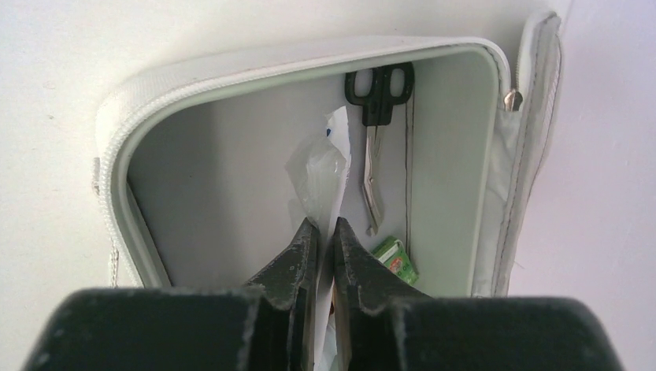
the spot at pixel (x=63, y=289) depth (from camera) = 18.3cm
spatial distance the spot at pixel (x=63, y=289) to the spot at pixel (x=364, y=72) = 22.3cm
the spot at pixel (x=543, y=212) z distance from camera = 42.7cm
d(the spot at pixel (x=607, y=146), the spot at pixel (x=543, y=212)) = 10.2cm
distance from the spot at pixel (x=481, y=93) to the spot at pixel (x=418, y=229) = 13.8cm
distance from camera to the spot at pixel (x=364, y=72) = 23.6cm
